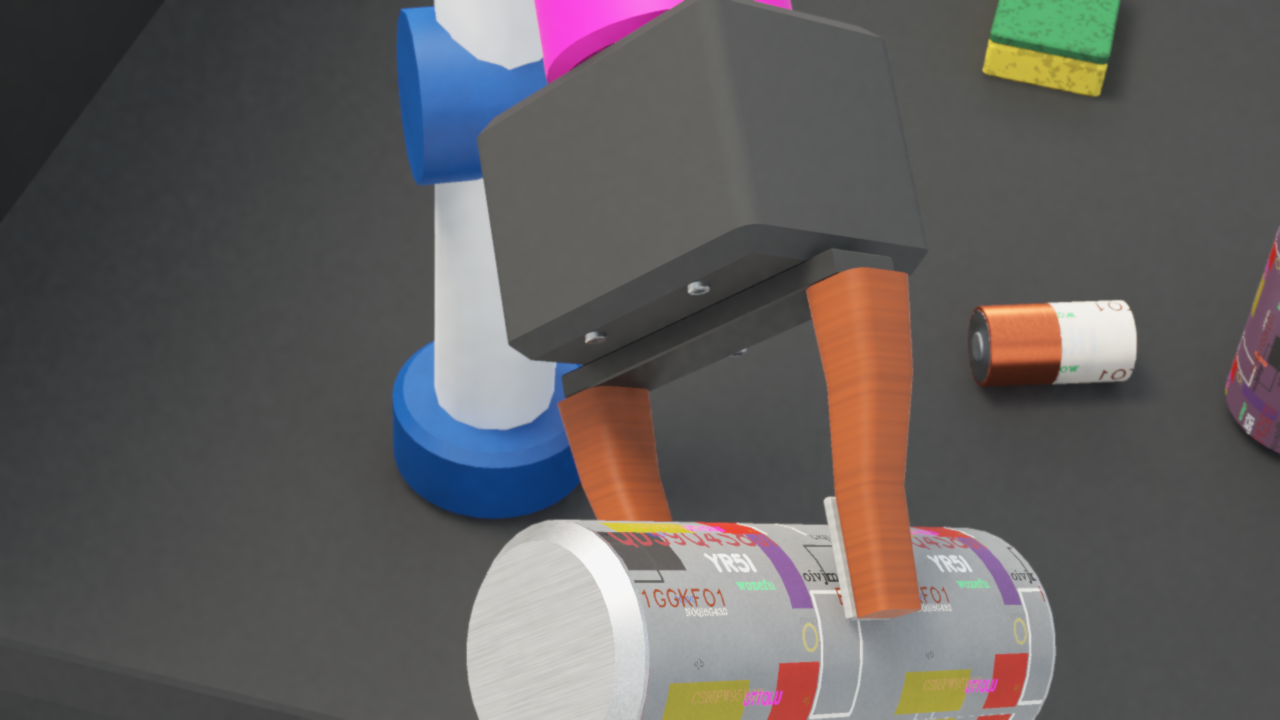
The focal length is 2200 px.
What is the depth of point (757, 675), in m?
0.43
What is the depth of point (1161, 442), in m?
0.89
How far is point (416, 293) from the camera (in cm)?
92.4
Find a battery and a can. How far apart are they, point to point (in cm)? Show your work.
Battery: pixel (1051, 343), depth: about 88.5 cm
Can: pixel (750, 628), depth: about 43.2 cm
Difference across the image: about 15.6 cm
Depth difference = 88.5 - 43.2 = 45.3 cm
Straight-line distance = sqrt(difference across the image^2 + depth difference^2) = sqrt(15.6^2 + 45.3^2) = 47.9 cm
